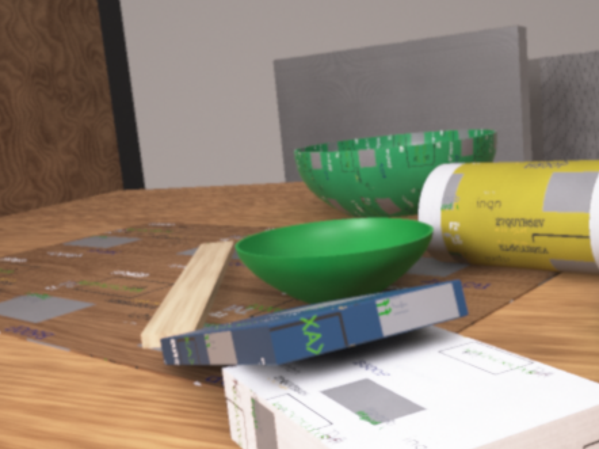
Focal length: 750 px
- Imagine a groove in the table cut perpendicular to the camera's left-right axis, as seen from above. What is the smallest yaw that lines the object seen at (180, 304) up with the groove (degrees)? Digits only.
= 1
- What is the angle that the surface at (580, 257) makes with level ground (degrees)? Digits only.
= 57
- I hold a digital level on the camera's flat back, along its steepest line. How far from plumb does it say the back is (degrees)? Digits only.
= 9
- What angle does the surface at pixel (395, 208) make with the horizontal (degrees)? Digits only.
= 36
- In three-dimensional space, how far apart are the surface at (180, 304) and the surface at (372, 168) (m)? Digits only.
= 0.278
